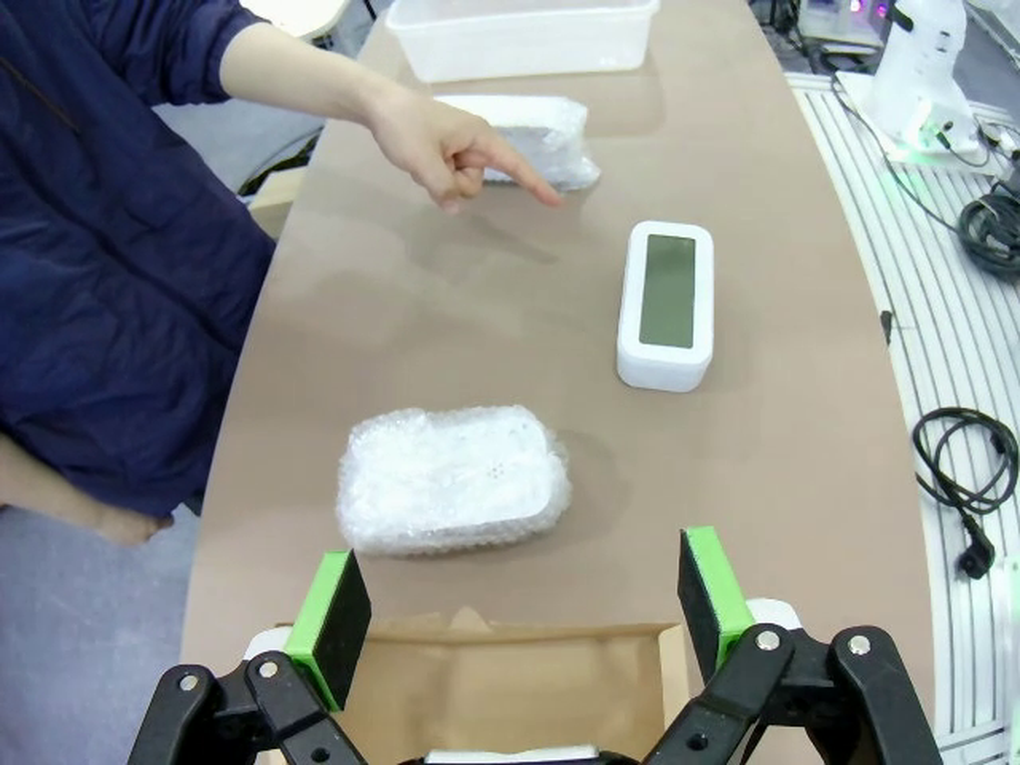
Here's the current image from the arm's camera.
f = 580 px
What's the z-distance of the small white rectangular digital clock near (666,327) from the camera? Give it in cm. 41.9
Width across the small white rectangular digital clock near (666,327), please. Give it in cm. 7.0
